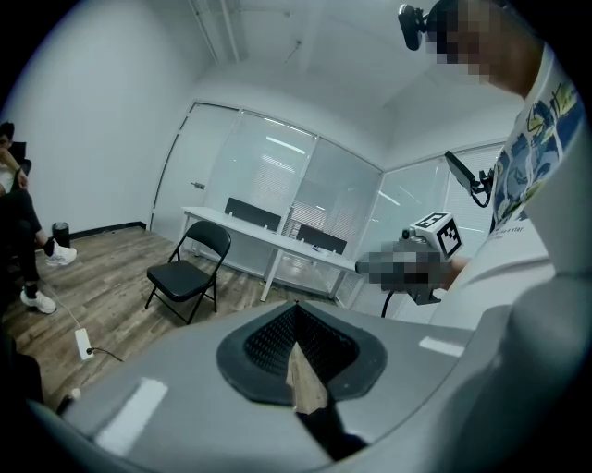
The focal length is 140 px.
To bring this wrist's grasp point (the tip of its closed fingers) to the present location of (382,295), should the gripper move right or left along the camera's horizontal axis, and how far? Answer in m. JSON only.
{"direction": "right", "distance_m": 1.009}

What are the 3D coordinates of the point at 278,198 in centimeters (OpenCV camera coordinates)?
(-23.1, -52.3, 195.2)

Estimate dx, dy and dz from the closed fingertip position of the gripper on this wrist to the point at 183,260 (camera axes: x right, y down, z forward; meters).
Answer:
(-0.970, 0.176, 0.900)

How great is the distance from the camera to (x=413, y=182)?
144.1cm

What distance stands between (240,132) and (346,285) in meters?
2.88

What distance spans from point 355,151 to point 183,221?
8.495 feet

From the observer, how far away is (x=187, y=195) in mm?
1792

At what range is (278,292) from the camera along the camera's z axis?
193.3 centimetres

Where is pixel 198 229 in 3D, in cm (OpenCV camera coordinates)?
(-80.4, -4.2, 102.9)

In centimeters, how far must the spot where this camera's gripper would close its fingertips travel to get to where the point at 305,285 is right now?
230.6

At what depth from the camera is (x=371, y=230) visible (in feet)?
6.73

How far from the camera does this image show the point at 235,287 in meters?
1.61

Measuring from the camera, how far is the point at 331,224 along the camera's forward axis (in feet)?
6.94

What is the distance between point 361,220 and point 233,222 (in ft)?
6.31

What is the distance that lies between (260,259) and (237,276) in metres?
0.43

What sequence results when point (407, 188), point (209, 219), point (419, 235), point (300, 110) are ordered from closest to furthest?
point (419, 235)
point (209, 219)
point (407, 188)
point (300, 110)

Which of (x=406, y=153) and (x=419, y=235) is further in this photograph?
(x=406, y=153)

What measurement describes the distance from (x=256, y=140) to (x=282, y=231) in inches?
55.22

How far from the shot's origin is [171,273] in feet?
2.57

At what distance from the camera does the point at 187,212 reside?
1.28m

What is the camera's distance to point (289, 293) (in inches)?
79.73

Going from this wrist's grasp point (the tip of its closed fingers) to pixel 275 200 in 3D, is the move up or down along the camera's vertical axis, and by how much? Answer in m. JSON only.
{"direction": "up", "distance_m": 0.536}

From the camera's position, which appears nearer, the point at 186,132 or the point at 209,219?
the point at 209,219

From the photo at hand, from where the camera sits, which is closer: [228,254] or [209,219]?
[209,219]

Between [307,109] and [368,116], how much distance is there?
44.47 inches

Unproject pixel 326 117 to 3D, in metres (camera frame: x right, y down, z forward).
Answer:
(0.498, -1.881, 1.828)

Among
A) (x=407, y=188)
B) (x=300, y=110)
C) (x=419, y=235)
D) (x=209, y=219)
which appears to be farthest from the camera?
(x=300, y=110)
